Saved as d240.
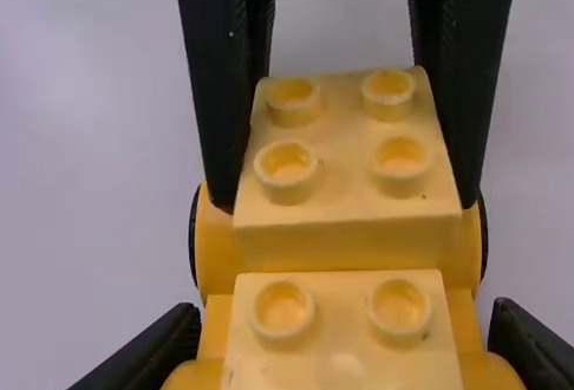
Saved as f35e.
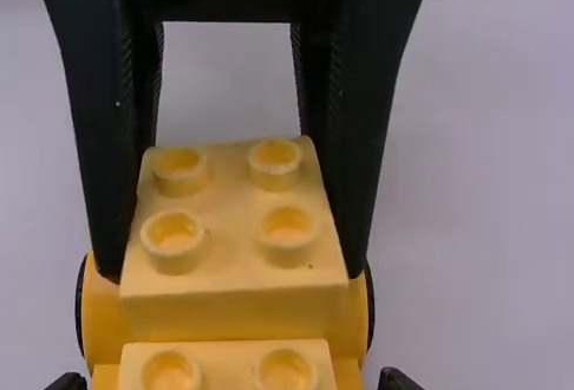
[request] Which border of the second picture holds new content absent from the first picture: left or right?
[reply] right
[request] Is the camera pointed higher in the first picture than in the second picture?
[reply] no
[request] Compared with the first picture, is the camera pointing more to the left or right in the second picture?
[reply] right
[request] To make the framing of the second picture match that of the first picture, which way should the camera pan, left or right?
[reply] left
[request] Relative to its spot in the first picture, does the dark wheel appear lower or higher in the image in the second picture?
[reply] lower
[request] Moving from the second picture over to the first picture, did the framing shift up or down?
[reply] down
